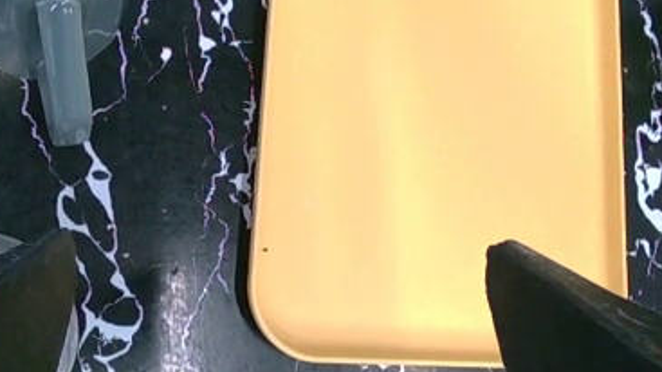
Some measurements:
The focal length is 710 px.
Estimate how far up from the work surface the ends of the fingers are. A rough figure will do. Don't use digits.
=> eighteen centimetres
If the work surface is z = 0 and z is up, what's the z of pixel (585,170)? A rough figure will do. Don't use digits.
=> zero centimetres
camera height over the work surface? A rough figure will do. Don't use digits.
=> thirty-two centimetres
